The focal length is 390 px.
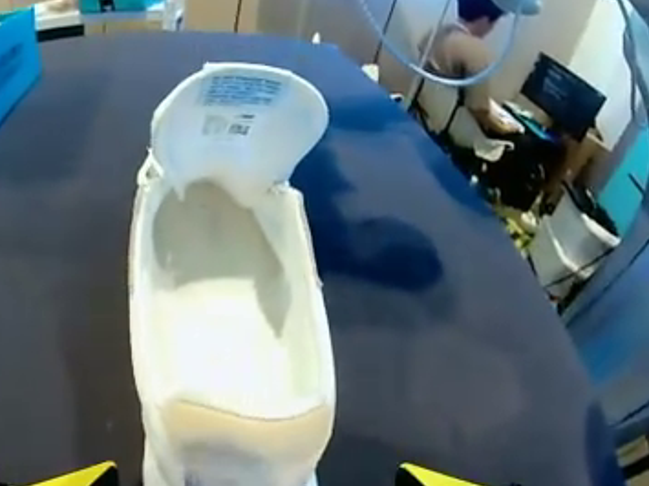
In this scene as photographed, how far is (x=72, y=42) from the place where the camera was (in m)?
0.661

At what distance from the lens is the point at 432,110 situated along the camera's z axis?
1989mm

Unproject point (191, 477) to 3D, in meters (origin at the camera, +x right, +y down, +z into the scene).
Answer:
(-0.037, 0.067, 0.091)

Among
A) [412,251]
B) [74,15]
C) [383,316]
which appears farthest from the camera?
[74,15]

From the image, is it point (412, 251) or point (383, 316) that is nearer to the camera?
point (383, 316)

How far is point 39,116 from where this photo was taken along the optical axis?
39.6 centimetres

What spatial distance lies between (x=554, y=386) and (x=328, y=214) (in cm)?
27.3

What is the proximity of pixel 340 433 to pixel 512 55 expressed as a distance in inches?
105.60

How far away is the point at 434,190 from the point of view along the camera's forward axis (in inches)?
18.64

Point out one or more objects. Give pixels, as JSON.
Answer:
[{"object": "white shoe", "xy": [229, 324]}]

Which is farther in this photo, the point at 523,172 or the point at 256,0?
the point at 523,172

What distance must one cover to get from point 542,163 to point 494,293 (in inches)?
87.53

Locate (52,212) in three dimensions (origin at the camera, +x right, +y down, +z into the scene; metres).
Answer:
(-0.232, -0.038, 0.278)

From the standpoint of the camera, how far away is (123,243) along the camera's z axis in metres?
0.274

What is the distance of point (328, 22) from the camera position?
6.280 feet

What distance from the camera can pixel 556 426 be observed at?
0.270 meters

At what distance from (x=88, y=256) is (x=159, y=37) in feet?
2.307

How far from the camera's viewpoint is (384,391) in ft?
0.809
